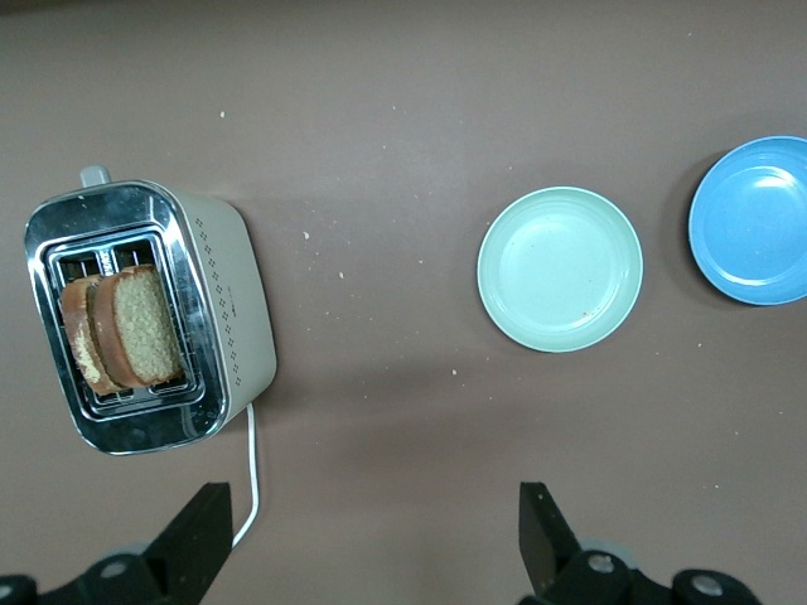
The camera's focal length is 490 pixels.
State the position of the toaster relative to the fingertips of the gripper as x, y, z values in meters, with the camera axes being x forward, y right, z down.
(0.267, -0.259, -0.134)
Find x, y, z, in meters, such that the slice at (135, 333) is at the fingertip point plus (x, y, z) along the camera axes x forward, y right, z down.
(0.253, -0.223, -0.040)
